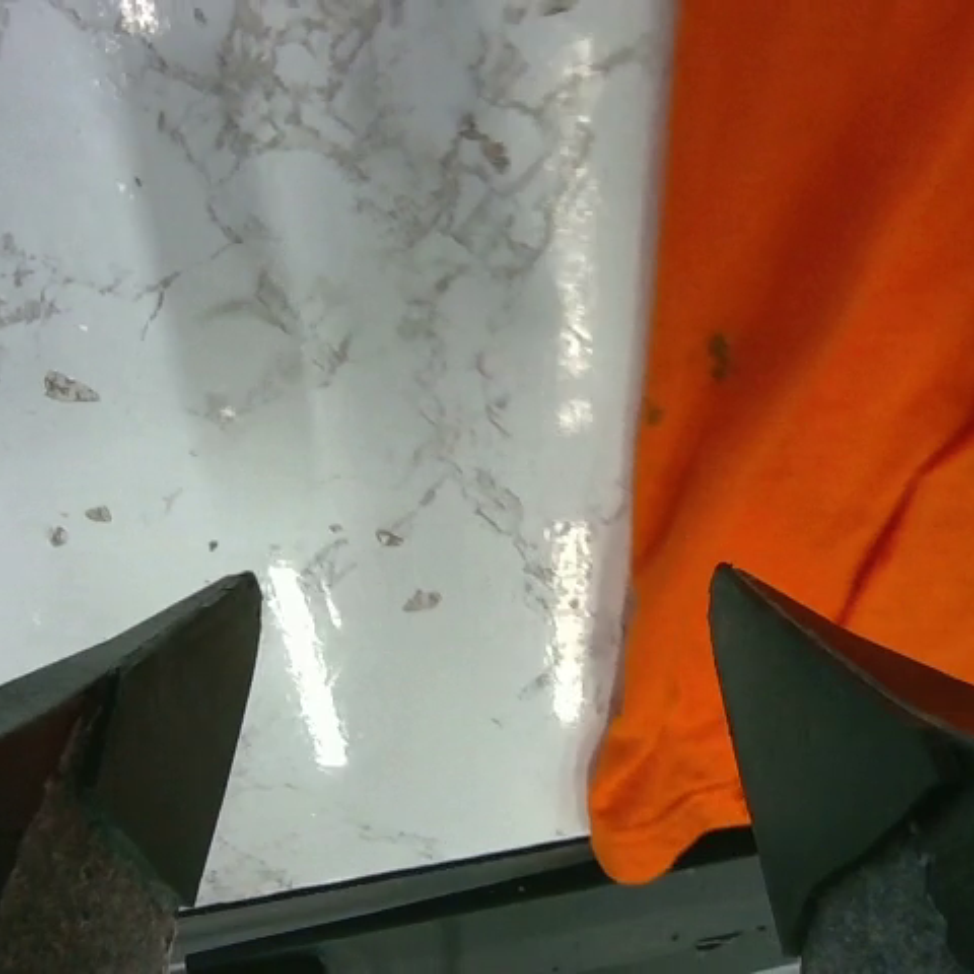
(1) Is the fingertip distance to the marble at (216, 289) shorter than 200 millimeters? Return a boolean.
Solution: True
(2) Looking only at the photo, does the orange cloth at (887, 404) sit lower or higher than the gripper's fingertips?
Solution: Higher
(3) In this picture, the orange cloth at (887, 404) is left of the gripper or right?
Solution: right
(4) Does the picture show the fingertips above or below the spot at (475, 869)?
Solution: Above
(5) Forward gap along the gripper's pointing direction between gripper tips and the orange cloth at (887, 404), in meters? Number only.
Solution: 0.067
